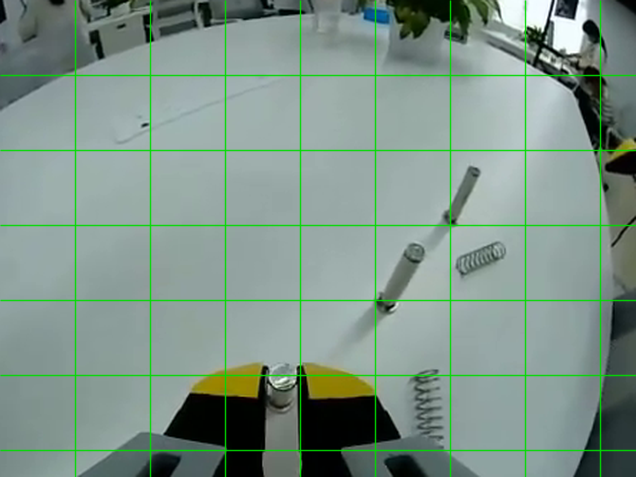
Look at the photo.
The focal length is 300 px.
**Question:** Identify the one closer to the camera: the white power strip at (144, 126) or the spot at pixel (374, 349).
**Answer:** The spot at pixel (374, 349).

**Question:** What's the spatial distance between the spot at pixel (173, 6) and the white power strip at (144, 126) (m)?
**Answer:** 2.722 metres.

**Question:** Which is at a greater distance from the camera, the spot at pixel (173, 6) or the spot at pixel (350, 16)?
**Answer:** The spot at pixel (173, 6).

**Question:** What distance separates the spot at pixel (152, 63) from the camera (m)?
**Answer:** 0.523 metres.

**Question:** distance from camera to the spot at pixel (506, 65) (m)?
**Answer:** 0.923 metres.

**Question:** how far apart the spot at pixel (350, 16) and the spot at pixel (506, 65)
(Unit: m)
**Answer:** 0.725 metres.

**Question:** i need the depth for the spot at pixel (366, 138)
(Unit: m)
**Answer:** 0.340 metres.

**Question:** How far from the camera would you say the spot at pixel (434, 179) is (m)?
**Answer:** 0.301 metres.

